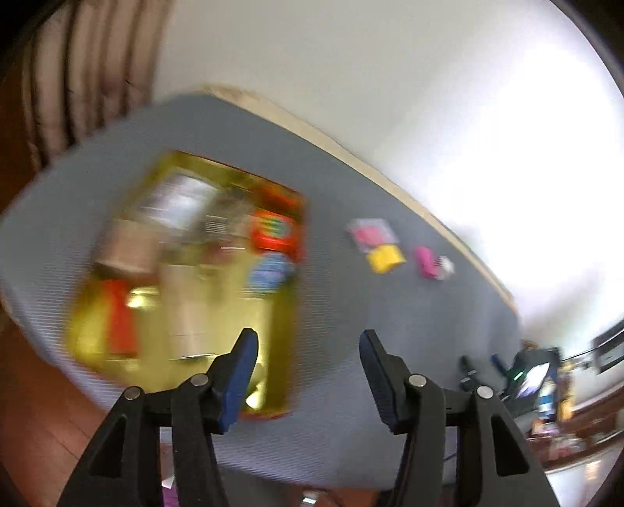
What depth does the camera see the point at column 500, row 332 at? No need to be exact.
0.44 m
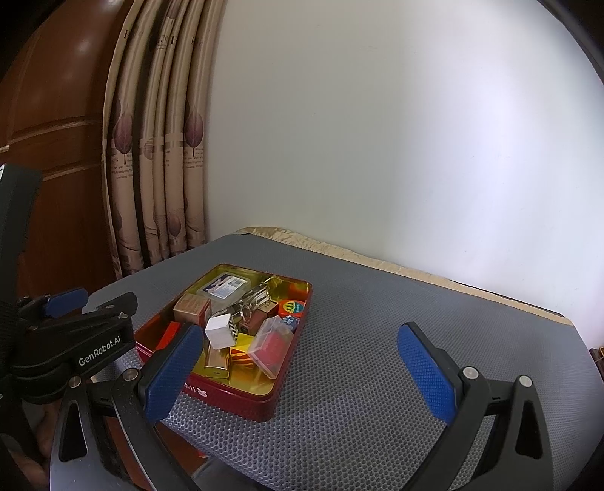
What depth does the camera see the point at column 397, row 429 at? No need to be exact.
0.19 m
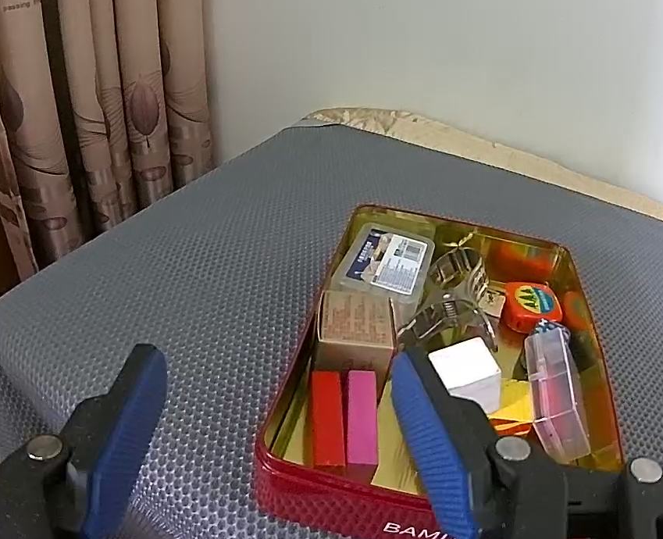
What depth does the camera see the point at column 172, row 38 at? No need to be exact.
0.70 m
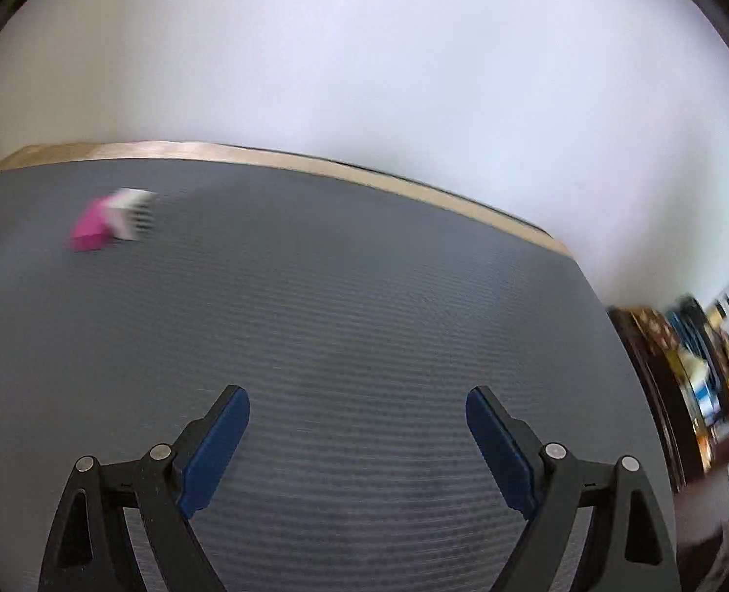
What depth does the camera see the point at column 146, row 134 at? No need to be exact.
0.34 m
